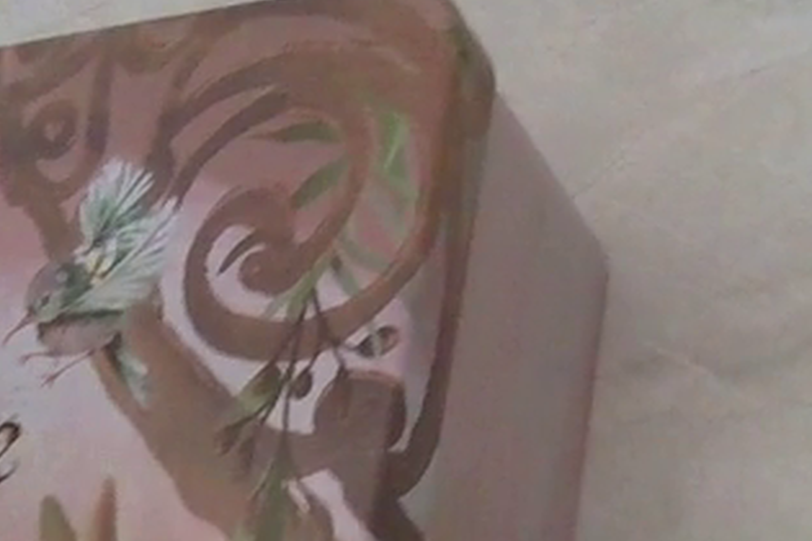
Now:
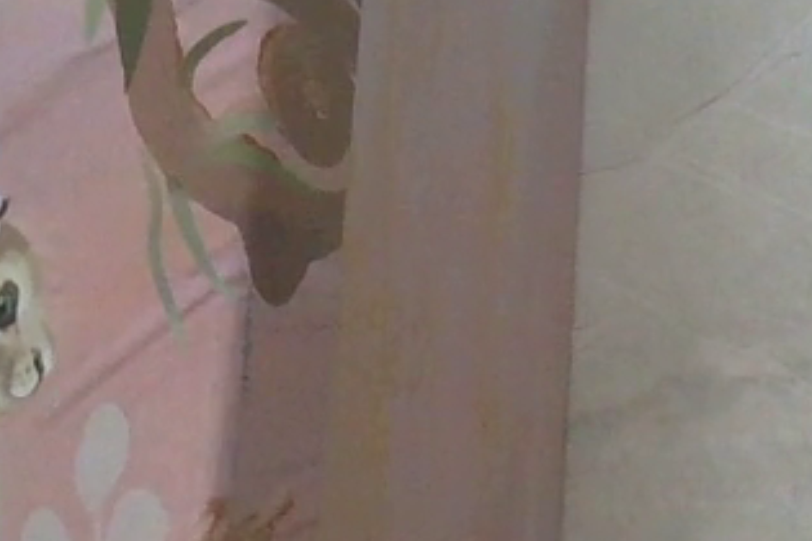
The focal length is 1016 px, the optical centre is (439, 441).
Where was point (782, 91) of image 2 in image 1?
[625, 186]
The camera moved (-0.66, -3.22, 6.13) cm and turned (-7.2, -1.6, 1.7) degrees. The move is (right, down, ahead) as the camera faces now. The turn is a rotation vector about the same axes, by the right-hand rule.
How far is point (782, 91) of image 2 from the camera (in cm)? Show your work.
Match in image 1: (625, 186)
Lens distortion: small
With the camera's turn undone = (625, 186) rotated by (7.2, 1.6, -1.7) degrees = (653, 37)
Disparity in x = 653 - 782 = -129 px
Pixels from centre = 653 - 439 = 214 px
Depth = (focal length * move right - pixels from centre * move ahead) / disparity = (1016 * (-0.66) - 214 * 6.13) / (-129) = (-670.56 - 1311.82) / (-129) = -1982.38 / (-129) = 15.4 cm
